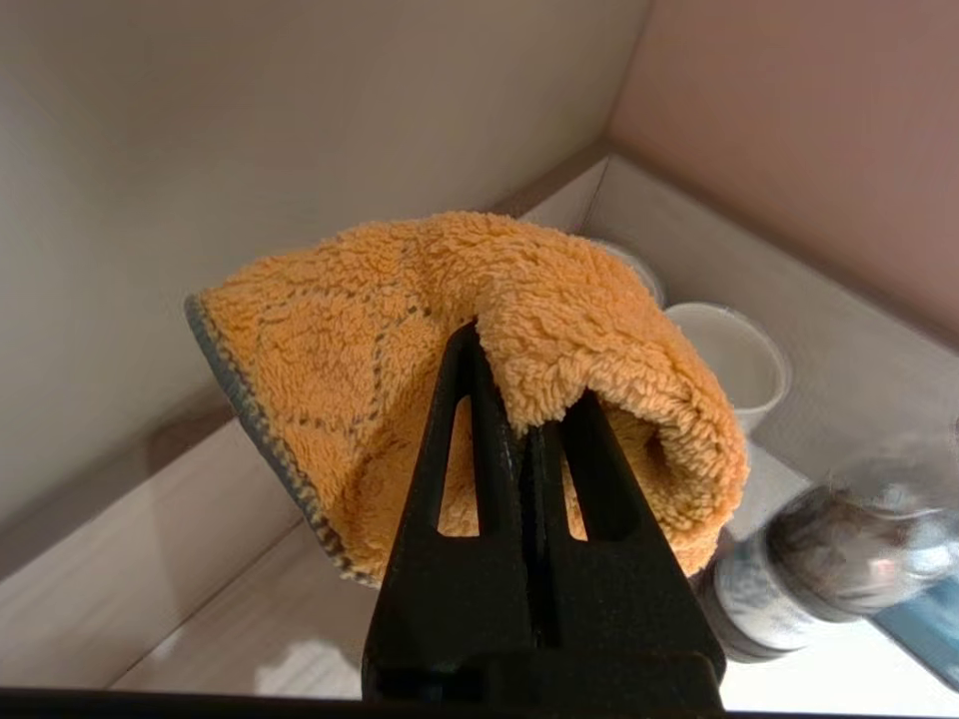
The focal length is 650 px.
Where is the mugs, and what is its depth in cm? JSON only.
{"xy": [731, 360], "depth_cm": 41.8}
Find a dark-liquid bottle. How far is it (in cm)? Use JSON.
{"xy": [836, 548], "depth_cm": 30.0}
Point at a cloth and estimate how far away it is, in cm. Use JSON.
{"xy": [366, 360], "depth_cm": 12.8}
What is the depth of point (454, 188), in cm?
34.3
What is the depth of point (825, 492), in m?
0.305
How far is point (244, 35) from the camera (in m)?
0.188
